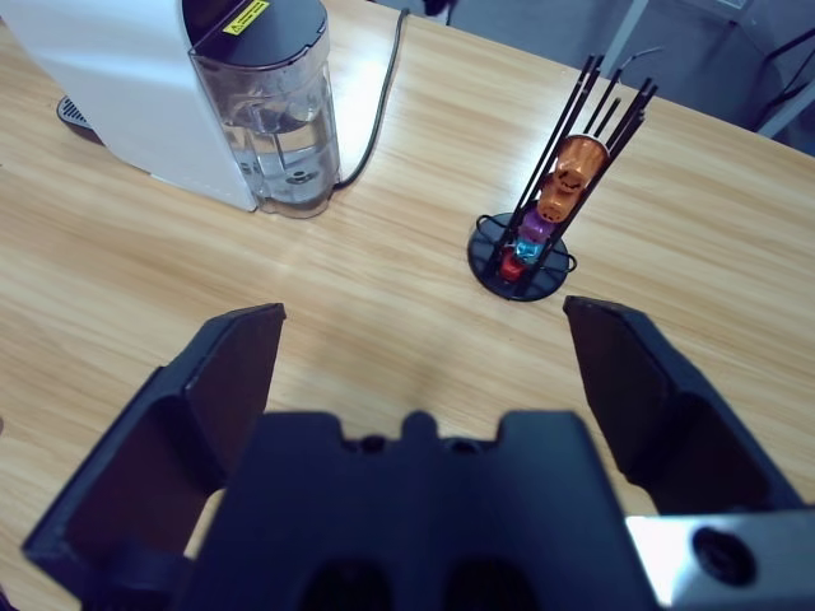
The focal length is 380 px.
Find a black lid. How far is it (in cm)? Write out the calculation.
Pixel: (287, 26)
Endpoints: (209, 33), (321, 33)
Apparent span = 321 - 209 = 112 px
True span ≈ 7.8 cm
Depth = focal length × true span / apparent span = 380 × 7.8 / 112 = 26.5 cm
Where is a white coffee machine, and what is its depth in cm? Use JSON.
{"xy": [205, 94], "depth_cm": 28.2}
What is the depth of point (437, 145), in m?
0.472
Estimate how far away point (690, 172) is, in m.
0.498
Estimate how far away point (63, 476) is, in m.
0.295
